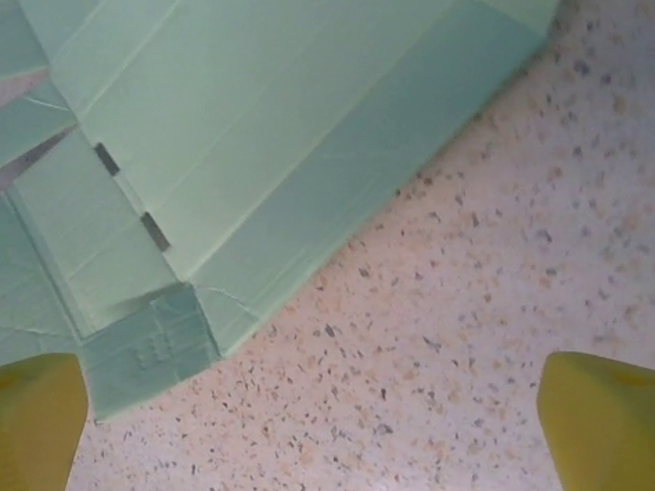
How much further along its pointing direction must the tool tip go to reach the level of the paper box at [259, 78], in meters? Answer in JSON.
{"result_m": 0.153}

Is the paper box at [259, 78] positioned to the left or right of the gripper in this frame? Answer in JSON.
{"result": "left"}

